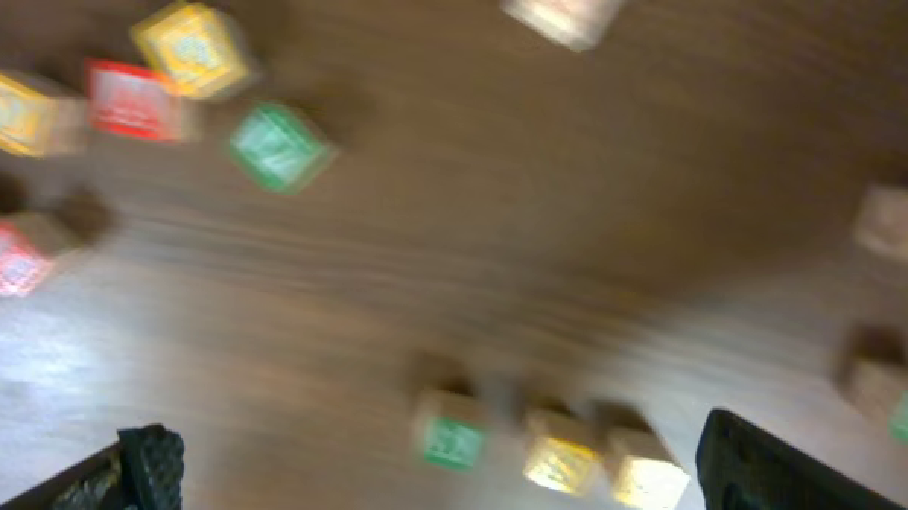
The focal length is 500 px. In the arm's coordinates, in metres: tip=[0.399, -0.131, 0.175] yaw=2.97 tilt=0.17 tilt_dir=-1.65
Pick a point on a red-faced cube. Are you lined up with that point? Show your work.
Red-faced cube: at (23, 245)
Spot straight below the gripper: (429, 240)
Offset right in the image ≈ -0.204 m
Offset up in the image ≈ 0.000 m
Image right, in the arm's axes = (cos(yaw), sin(yaw)) = (cos(2.97), sin(2.97)) = (-0.985, 0.171)
Image up, in the arm's axes = (-sin(yaw), cos(yaw)) = (-0.171, -0.985)
Move = offset right · image right + offset up · image up = -0.204 · (-0.985, 0.171) + 0.000 · (-0.171, -0.985) = (0.201, -0.035) m
Target = tip + move = (0.399, -0.131) + (0.201, -0.035) = (0.600, -0.166) m
Length of the move = √(0.201² + (-0.035)²) = 0.204 m
Lined up (within 0.02 m)? 0.204 ≥ 0.02, so no
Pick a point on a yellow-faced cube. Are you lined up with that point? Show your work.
Yellow-faced cube: at (648, 477)
Spot straight below the gripper: (429, 240)
Offset right in the image ≈ 0.127 m
Offset up in the image ≈ -0.128 m
Image right, in the arm's axes = (cos(yaw), sin(yaw)) = (cos(2.97), sin(2.97)) = (-0.985, 0.171)
Image up, in the arm's axes = (-sin(yaw), cos(yaw)) = (-0.171, -0.985)
Move = offset right · image right + offset up · image up = 0.127 · (-0.985, 0.171) + (-0.128) · (-0.171, -0.985) = (-0.103, 0.148) m
Target = tip + move = (0.399, -0.131) + (-0.103, 0.148) = (0.296, 0.017) m
Length of the move = √((-0.103)² + 0.148²) = 0.180 m
Lined up (within 0.02 m)? 0.180 ≥ 0.02, so no
